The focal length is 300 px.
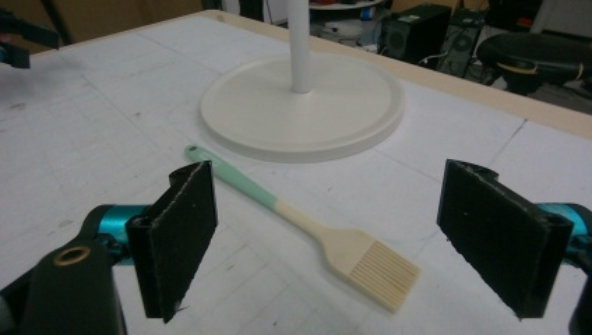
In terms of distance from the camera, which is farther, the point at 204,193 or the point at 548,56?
the point at 548,56

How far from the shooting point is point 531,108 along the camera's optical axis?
1.035 ft

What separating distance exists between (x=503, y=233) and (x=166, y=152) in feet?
0.83

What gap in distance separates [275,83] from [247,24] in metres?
0.28

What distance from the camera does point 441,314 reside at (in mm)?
153

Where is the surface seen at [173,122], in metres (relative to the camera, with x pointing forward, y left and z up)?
(0.302, 0.121, 0.046)

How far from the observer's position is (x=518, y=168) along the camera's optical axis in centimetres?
22.9

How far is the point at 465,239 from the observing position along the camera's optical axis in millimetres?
89

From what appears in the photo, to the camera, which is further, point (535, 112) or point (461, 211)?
point (535, 112)

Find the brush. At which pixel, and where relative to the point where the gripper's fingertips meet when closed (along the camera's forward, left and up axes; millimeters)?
[317,233], offset (75, -5, -32)

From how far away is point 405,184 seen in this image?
222 millimetres

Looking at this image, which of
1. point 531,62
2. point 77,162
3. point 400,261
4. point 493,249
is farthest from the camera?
point 531,62

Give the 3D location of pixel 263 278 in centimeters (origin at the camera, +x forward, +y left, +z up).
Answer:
(17.2, 1.8, -6.3)

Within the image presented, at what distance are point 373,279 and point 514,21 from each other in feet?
9.55

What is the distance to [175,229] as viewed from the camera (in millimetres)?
73

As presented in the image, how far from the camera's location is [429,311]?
0.504ft

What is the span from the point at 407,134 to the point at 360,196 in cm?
8.9

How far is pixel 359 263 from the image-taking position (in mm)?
169

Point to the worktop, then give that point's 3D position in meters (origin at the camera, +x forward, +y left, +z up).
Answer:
(84, 140), at (0.288, 0.201, 0.027)
